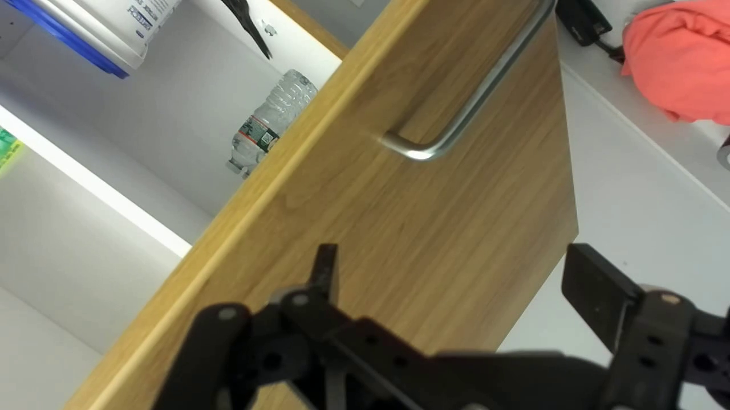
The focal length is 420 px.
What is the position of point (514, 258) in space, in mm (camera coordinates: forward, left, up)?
(404, -143, -51)

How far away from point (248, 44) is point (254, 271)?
707 mm

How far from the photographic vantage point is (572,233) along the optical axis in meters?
0.50

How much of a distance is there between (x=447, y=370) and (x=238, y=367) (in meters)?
0.05

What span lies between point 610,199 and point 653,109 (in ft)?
0.72

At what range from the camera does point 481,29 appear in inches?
8.34

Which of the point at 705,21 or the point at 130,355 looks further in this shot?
the point at 705,21

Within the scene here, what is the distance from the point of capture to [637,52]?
0.78 m

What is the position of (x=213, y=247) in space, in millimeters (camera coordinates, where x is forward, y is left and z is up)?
(170, 62, -17)

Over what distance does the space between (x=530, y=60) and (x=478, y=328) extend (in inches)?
10.78

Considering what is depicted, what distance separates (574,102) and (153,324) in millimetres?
958

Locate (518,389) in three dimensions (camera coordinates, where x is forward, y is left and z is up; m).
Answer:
(0.085, -0.031, -0.037)

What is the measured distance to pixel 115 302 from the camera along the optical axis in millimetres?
776

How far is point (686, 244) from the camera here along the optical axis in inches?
36.87

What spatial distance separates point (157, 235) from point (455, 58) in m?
0.43

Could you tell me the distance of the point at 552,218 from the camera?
42.3 centimetres

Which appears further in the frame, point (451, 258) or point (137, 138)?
point (137, 138)

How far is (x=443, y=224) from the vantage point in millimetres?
279

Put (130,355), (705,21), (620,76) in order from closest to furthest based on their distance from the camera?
(130,355), (705,21), (620,76)

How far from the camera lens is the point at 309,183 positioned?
0.599ft

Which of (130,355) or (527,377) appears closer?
(527,377)

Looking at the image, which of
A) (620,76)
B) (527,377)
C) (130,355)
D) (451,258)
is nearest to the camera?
(527,377)

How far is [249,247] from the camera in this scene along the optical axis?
0.18 m
